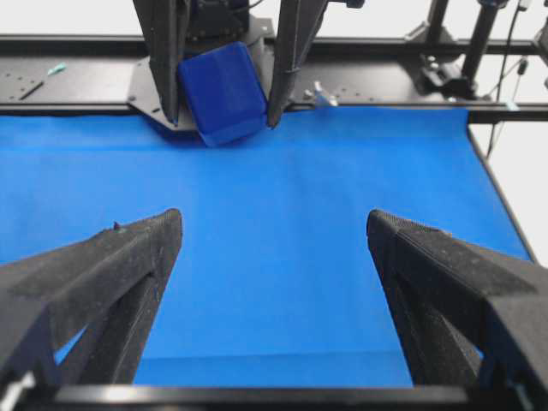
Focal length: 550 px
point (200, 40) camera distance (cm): 59.9
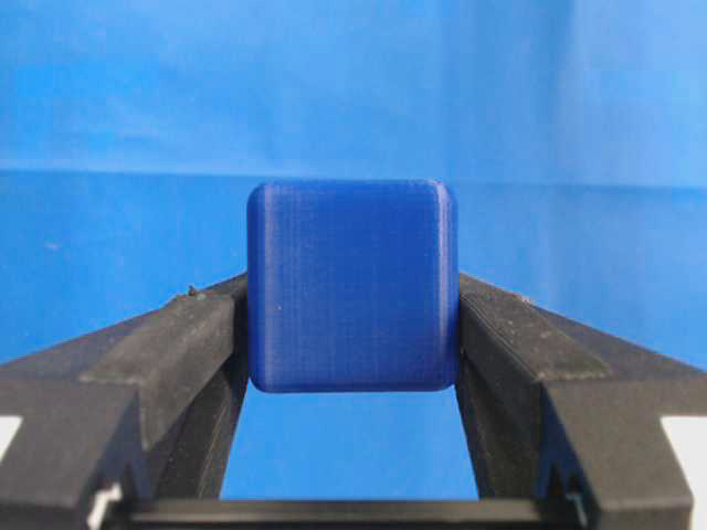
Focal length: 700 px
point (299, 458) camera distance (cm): 35.8
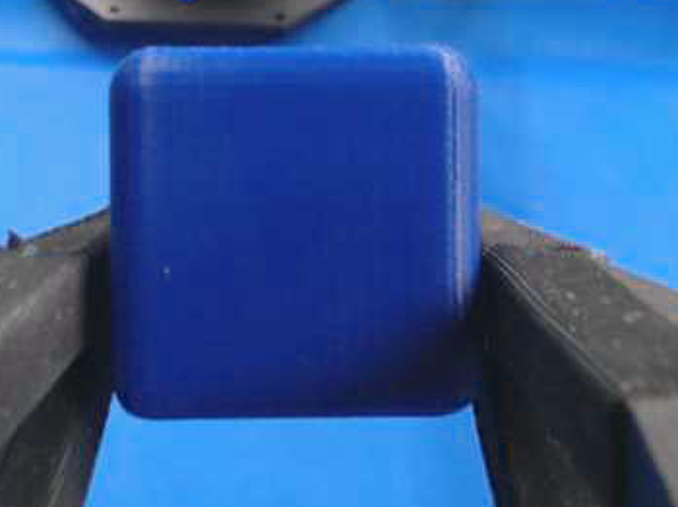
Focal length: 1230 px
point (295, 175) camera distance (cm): 13.3
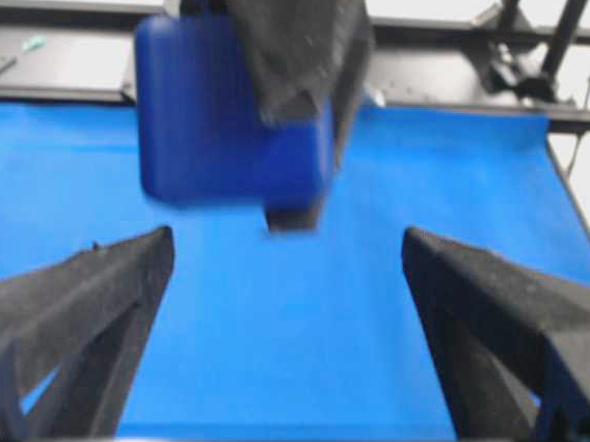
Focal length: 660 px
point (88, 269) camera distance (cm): 12.4
